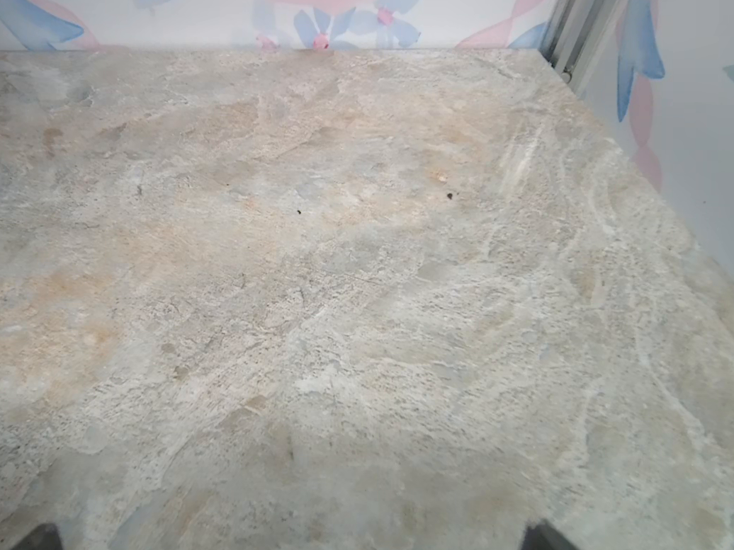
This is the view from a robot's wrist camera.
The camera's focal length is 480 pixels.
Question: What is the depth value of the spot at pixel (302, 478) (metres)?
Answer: 0.174 metres

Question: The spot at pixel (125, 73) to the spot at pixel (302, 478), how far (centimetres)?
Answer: 29.9 centimetres

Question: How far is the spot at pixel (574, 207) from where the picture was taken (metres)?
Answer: 0.306 metres

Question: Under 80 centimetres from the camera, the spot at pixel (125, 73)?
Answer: yes

